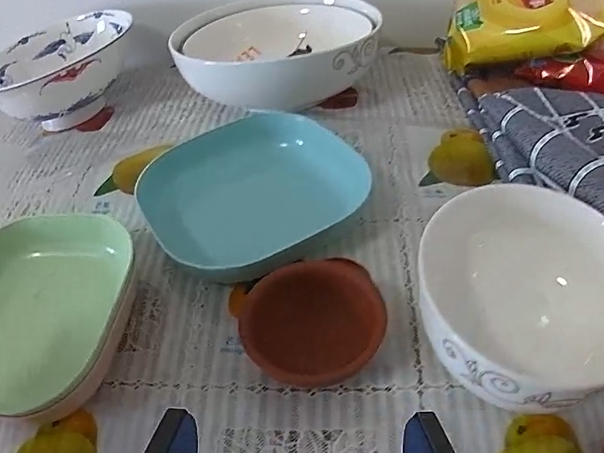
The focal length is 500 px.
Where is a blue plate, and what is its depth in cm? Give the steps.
Position in the image: (251, 191)
Endpoints: (157, 241), (351, 145)
Size in the image = sqrt((351 - 157)^2 + (241 - 145)^2) = 216 px
Actual size: about 14.4 cm
Distance from the camera = focal length * actual size / size in the image = 500 * 14.4 / 216 = 33.3 cm
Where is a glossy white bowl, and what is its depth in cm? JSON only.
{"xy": [536, 291], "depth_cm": 24.7}
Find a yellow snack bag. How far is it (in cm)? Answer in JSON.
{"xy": [528, 17], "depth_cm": 36.6}
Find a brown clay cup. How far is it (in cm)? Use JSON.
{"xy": [310, 319], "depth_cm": 25.7}
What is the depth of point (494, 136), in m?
0.332
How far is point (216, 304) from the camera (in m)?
0.288
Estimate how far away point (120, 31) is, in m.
0.454
